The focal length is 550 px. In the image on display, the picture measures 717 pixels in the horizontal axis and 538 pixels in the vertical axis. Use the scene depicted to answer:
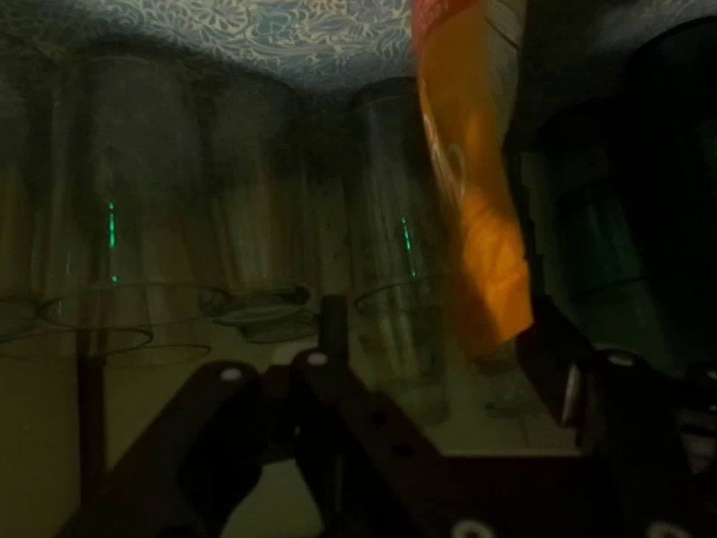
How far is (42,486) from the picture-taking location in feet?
1.15

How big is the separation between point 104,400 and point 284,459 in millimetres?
366

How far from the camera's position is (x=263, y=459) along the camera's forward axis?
4.62 inches

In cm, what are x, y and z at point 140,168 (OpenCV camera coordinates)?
(-10.6, -4.9, 26.1)

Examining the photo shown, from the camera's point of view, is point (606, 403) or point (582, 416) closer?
point (606, 403)

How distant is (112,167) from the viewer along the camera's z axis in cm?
25.7

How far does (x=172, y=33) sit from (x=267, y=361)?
0.25m

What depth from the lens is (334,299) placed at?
16.1 cm

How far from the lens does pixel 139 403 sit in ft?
1.41

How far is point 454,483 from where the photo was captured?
0.08m

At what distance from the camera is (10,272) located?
0.788 ft

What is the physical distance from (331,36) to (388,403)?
0.25 meters

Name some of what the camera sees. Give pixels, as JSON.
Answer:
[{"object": "orange packet", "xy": [485, 224]}]

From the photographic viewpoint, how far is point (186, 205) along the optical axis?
0.27 metres

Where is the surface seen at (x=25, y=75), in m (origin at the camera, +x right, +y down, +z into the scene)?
(-0.165, -0.096, 0.265)

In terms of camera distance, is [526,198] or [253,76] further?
[526,198]

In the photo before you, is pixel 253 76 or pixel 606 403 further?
pixel 253 76

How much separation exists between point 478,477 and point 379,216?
0.23 metres
